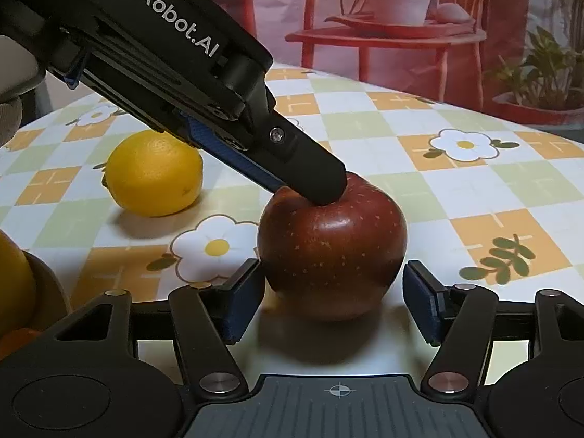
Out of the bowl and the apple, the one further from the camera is the bowl.
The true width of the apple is 0.051 meters.
